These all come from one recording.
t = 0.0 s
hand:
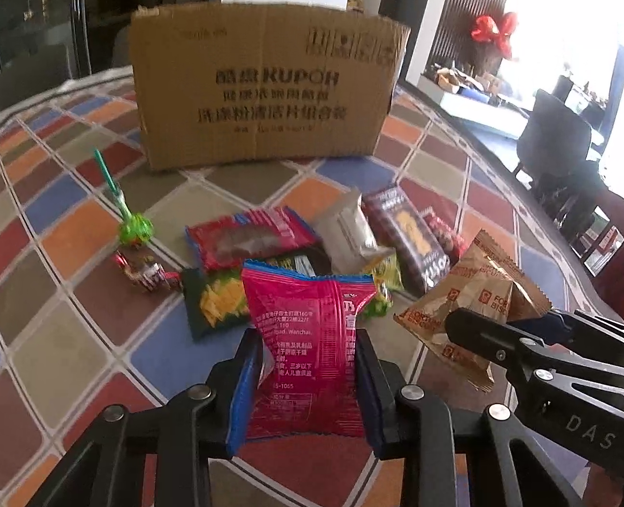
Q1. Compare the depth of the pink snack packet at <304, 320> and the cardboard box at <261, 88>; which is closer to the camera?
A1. The closer one is the pink snack packet.

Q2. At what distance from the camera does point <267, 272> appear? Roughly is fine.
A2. That's 0.12 metres.

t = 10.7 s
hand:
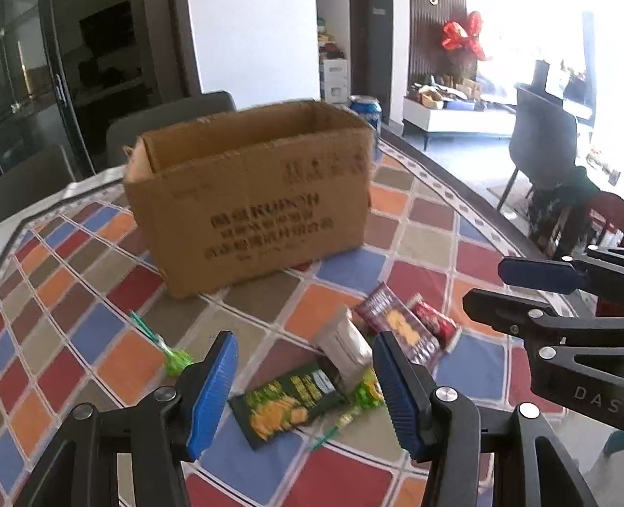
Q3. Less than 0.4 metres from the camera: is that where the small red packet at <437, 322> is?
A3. Yes

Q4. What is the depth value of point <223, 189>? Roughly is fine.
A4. It's 0.24 metres away.

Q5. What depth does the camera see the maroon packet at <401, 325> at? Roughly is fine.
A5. I'd say 0.25 metres.

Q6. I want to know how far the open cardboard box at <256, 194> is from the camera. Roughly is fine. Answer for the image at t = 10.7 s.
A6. 0.25 metres, roughly.

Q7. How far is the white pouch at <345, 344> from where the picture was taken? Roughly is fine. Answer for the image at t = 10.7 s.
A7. 0.23 metres.

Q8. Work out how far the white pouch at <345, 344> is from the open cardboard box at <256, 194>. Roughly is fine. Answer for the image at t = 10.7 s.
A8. Around 0.15 metres.

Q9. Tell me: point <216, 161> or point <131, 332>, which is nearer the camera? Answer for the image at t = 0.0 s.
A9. Should be point <131, 332>.

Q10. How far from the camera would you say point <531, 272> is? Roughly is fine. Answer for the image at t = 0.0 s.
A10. About 0.24 metres.

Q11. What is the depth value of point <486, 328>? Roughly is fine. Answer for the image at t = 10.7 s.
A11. Roughly 0.26 metres.

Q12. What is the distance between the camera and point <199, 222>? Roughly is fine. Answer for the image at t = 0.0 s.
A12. Approximately 0.22 metres.

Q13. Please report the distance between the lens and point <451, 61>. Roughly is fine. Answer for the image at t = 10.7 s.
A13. Maybe 2.09 metres.

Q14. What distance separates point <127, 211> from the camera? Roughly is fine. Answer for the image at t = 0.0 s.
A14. That's 0.18 metres.

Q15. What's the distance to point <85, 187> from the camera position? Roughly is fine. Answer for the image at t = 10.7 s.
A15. Estimated at 0.57 metres.

